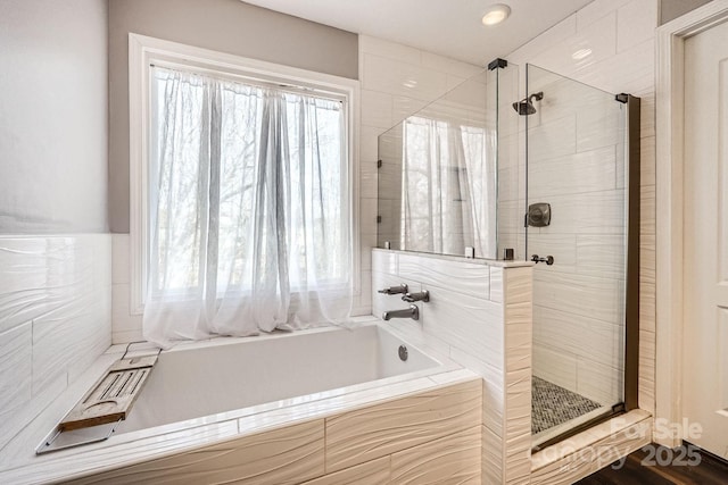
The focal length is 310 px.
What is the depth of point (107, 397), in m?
1.042
